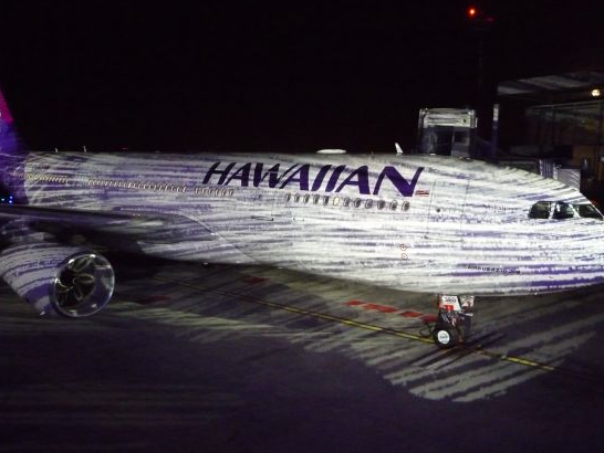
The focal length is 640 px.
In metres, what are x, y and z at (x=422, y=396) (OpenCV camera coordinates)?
(1.71, 2.41, 9.03)

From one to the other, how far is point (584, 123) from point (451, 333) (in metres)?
38.3

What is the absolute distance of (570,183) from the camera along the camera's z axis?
2455cm

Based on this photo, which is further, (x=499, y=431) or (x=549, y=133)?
(x=549, y=133)

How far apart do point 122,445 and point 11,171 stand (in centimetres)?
1705

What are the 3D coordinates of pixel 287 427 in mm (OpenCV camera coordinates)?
(-187, 2515, 7967)

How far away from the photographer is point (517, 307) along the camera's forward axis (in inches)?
586

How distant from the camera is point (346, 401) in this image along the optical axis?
28.9ft

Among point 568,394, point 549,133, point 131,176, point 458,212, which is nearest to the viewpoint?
point 568,394

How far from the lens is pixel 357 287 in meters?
16.5

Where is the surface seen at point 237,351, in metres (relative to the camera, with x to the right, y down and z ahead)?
(-1.11, 2.16, 10.96)

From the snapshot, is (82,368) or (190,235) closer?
(82,368)

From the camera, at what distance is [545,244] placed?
34.4ft

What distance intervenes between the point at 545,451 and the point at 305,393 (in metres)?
3.26

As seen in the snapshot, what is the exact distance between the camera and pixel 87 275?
518 inches

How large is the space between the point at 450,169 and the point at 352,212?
202 centimetres

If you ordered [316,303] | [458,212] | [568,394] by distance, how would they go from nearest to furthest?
[568,394], [458,212], [316,303]

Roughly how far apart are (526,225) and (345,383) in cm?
410

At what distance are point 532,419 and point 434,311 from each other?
5817 mm

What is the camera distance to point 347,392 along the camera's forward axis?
915cm

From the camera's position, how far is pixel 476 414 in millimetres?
8403

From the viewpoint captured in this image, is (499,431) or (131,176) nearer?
(499,431)

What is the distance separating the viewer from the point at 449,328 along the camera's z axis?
11.2m
